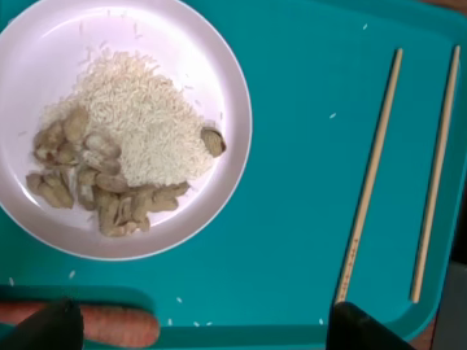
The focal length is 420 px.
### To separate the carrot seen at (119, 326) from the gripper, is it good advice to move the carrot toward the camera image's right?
no

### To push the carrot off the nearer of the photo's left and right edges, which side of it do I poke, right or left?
right

